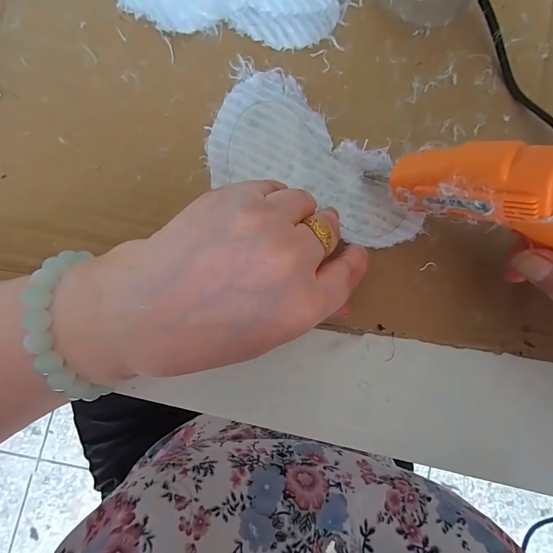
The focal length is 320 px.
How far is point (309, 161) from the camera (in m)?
0.192
